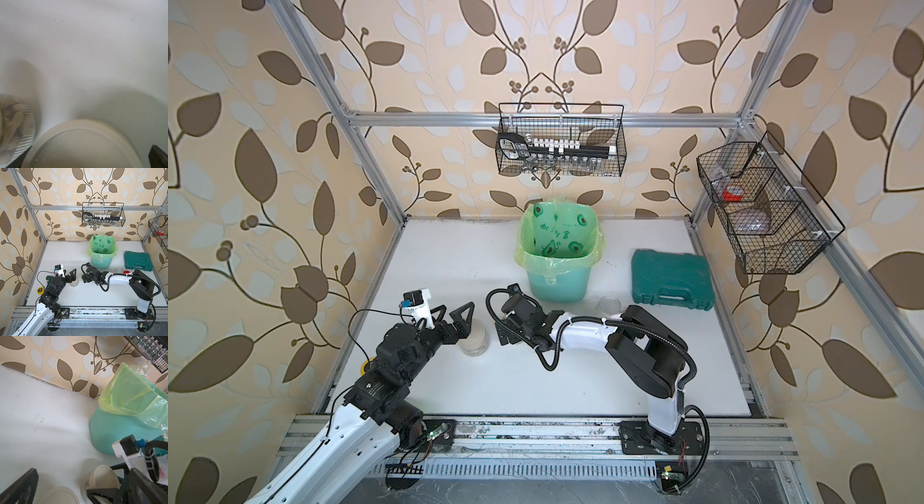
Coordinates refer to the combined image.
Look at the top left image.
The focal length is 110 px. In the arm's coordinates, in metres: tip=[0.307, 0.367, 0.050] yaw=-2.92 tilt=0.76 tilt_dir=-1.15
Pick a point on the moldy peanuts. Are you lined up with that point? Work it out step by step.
Moldy peanuts: pixel (12, 125)
Going straight down, the gripper lands at: (99, 144)
Error right in the image ≈ -0.082 m
Error up in the image ≈ 0.018 m
Image right, in the arm's axes = (cos(yaw), sin(yaw)) = (cos(-2.92), sin(-2.92)) = (-0.976, -0.220)
Image up, in the arm's axes = (-sin(yaw), cos(yaw)) = (0.220, -0.976)
Move = error right × image right + error up × image up = -0.082 × (-0.976, -0.220) + 0.018 × (0.220, -0.976) = (0.084, 0.000) m
New position = tip + move = (0.307, 0.367) + (0.084, 0.000) = (0.391, 0.367) m
Distance to move = √(0.084² + 0.000²) = 0.084 m
Lined up (within 0.02 m)? 0.084 ≥ 0.02, so no
